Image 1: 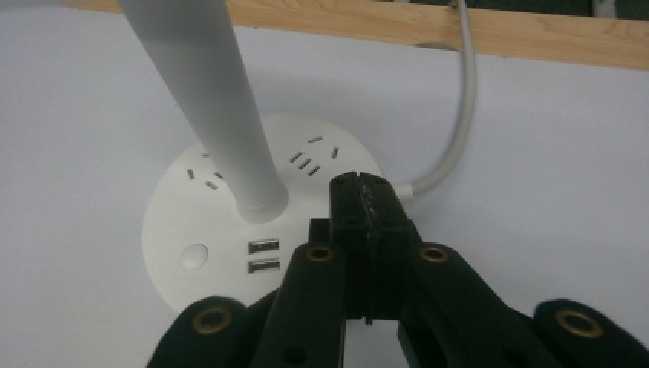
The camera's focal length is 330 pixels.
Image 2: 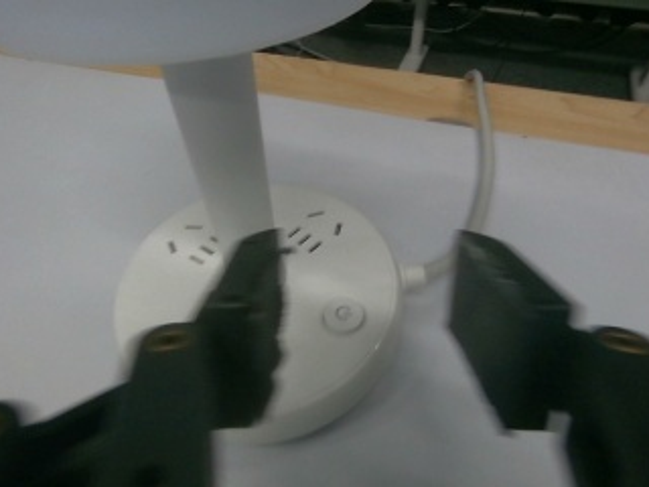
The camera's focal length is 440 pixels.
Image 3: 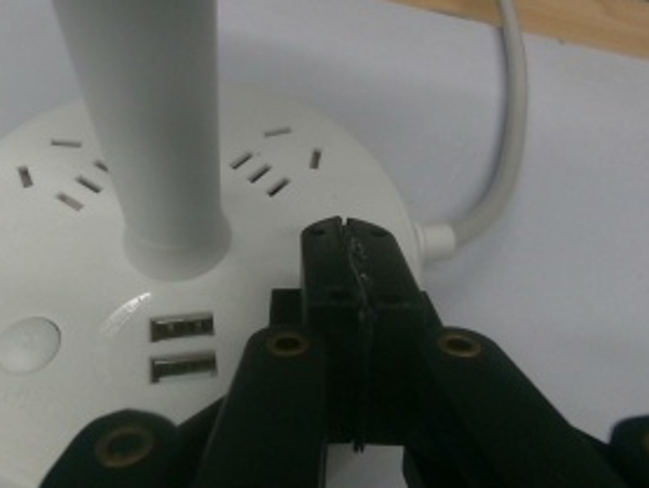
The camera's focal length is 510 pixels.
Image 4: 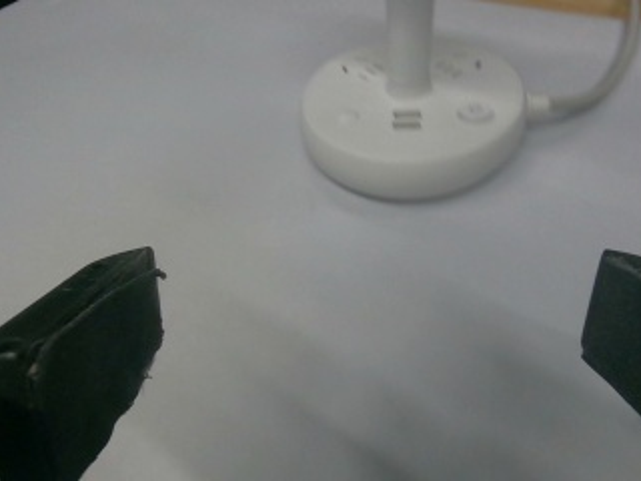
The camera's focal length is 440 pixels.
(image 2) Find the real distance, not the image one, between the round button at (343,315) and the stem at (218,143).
8.0 cm
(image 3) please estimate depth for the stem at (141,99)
7.4 cm
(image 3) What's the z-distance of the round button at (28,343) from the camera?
9.8 cm
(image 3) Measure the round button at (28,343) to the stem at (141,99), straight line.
5.8 cm
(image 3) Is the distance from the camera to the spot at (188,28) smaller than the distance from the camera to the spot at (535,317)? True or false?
true
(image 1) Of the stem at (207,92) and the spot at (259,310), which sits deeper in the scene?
the stem at (207,92)
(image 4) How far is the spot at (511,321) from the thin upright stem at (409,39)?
13.3 cm
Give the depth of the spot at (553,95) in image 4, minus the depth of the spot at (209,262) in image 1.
11.6 cm
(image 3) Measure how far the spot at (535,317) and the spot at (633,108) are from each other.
12.0 cm
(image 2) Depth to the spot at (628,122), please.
32.8 cm
